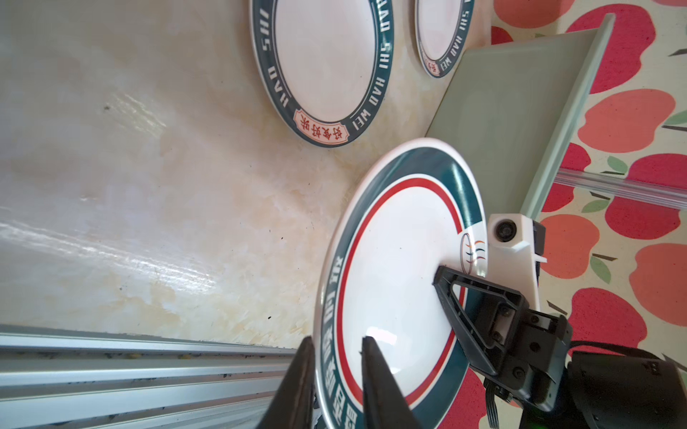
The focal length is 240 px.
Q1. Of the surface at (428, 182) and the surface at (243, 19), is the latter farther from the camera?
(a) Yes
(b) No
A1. a

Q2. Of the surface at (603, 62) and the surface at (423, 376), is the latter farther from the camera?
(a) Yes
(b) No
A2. b

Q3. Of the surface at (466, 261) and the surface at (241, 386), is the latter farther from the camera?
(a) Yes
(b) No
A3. a

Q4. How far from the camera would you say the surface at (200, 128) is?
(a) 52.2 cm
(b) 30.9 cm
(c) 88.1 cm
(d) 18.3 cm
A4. d

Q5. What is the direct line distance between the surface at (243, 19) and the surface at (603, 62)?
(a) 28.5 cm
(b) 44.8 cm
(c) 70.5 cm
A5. c

